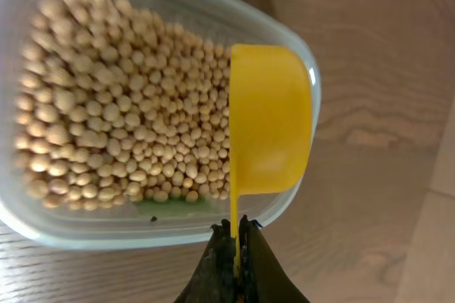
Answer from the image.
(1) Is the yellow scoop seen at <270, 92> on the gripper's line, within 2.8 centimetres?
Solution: No.
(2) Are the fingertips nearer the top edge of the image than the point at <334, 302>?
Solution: Yes.
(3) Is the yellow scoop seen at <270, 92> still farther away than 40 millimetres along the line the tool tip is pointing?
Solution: No.
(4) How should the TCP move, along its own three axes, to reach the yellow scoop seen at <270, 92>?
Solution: 1.4 centimetres to the right, 4.9 centimetres up, 1.9 centimetres forward.
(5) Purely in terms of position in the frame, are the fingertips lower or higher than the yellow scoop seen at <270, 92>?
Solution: Lower.
